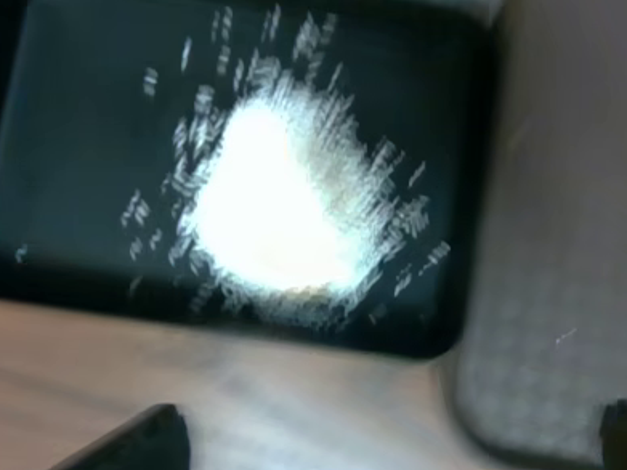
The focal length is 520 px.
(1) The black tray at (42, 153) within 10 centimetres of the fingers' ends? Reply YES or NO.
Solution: NO
